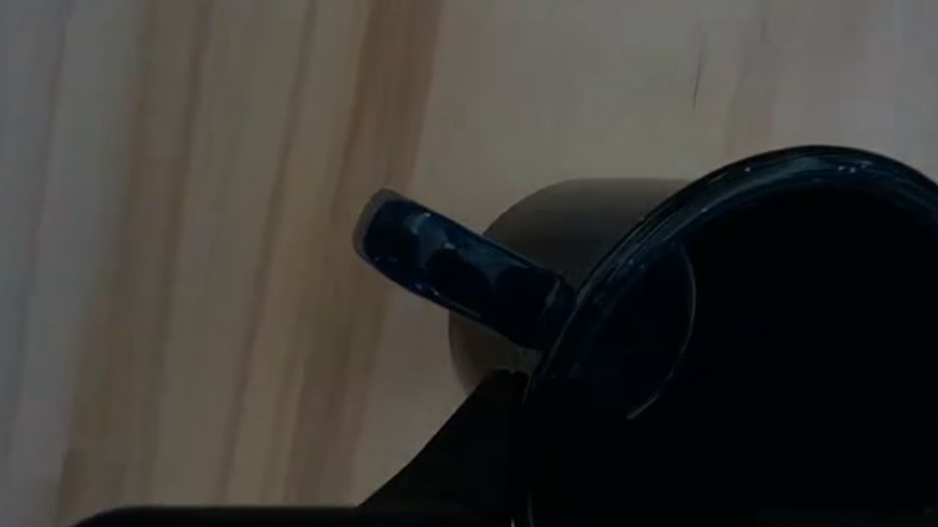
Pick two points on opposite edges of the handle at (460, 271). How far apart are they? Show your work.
Actual size ≈ 1.4 cm
Edge pixels: (443, 307), (479, 235)
Apparent size = √((479 − 443)² + (307 − 235)²) = 80 px
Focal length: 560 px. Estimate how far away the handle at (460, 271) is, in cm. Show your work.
Distance from the camera = focal length × actual size ÷ apparent size = 560 × 1.4 ÷ 80 = 9.8 cm
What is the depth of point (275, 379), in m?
0.208
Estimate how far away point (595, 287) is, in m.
0.089
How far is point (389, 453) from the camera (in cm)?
20.8
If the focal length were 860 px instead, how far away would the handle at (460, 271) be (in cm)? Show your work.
Distance from the camera = focal length × actual size ÷ apparent size = 860 × 1.4 ÷ 80 = 15.1 cm
